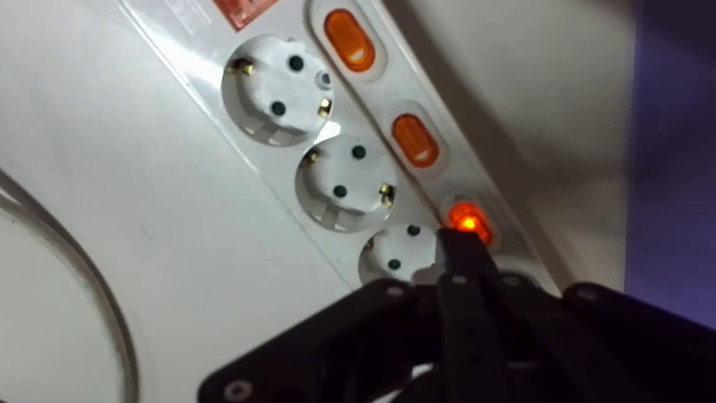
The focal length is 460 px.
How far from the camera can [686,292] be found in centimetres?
22.0

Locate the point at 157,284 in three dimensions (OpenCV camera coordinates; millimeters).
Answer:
(-106, 44, 251)

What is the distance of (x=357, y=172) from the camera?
0.19m

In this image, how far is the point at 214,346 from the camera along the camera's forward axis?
0.26m

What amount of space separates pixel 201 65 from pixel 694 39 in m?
0.19

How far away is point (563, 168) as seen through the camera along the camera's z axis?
0.21 m

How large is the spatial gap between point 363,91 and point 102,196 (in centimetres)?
14.6

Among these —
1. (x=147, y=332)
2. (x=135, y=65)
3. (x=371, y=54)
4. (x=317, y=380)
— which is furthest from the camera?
(x=147, y=332)

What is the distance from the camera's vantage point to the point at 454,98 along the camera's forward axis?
0.650 ft

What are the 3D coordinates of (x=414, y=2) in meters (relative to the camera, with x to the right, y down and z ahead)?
(0.023, -0.079, 0.185)

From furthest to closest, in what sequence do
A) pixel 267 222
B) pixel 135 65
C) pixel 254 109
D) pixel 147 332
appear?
pixel 147 332, pixel 267 222, pixel 135 65, pixel 254 109

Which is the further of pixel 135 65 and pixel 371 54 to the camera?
pixel 135 65

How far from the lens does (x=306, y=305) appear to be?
0.817 feet

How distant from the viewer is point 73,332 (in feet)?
0.87

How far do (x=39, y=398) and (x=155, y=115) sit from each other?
202 millimetres

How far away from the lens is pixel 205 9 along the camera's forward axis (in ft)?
0.53

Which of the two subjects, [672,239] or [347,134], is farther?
[672,239]

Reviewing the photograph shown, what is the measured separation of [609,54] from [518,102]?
4.0cm

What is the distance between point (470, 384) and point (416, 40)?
148 mm

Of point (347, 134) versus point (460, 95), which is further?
point (460, 95)

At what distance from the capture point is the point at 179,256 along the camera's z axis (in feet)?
0.80

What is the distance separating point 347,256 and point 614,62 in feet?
0.45

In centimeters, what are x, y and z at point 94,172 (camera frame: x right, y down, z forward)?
(-12.6, -1.4, 22.8)
